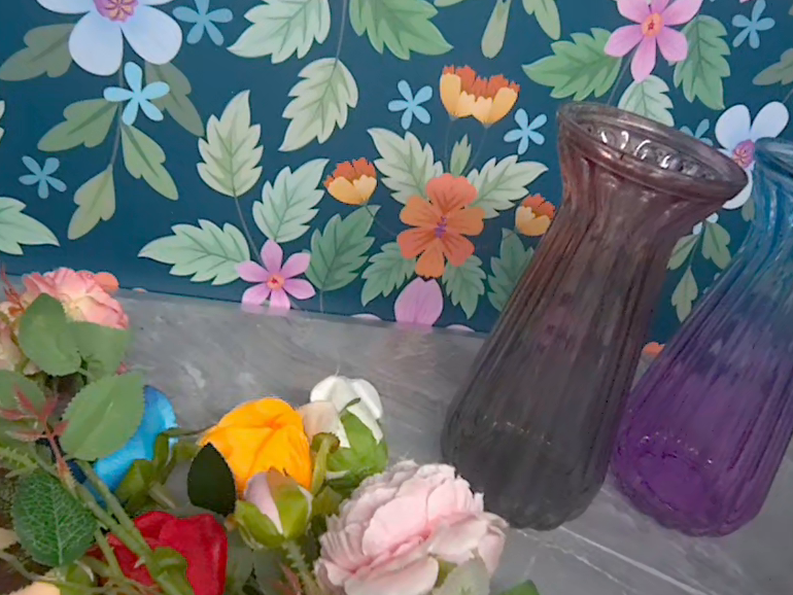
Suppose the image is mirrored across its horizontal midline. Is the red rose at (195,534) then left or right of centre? left
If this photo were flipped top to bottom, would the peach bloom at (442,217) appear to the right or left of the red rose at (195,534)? right
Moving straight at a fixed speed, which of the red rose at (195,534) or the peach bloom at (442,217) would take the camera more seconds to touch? the peach bloom
